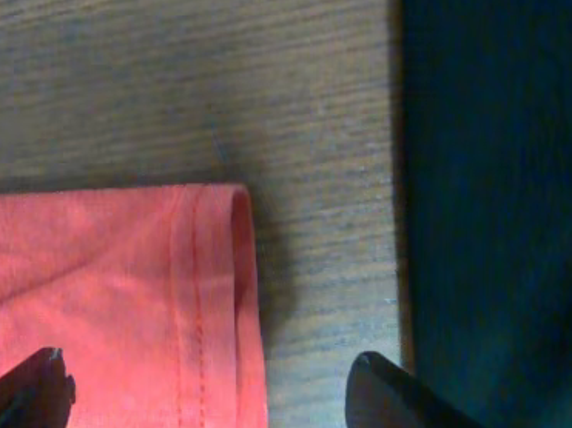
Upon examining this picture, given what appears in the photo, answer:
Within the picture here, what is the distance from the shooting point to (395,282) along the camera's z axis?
0.125 metres

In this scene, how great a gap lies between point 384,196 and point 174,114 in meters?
0.055

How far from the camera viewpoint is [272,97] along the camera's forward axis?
0.402 ft

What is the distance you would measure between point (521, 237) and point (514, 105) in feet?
0.098

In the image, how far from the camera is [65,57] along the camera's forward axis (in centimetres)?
11.8

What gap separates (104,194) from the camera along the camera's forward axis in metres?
0.117

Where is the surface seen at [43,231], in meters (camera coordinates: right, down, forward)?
(-0.059, 0.004, 0.115)

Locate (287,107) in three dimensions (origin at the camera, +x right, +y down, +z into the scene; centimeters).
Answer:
(0.0, -2.6, 12.3)

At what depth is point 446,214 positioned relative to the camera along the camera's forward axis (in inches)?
4.80

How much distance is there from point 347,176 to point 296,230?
0.059ft

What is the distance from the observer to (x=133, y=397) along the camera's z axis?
118mm

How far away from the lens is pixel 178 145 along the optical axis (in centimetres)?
12.0

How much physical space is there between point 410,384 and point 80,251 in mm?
78

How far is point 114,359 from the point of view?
0.381 ft

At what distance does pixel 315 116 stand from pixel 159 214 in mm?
45

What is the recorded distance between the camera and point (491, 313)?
0.122 metres

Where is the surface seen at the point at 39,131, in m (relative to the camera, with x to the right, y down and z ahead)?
(-0.062, -0.021, 0.117)

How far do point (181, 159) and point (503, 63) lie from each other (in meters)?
0.077
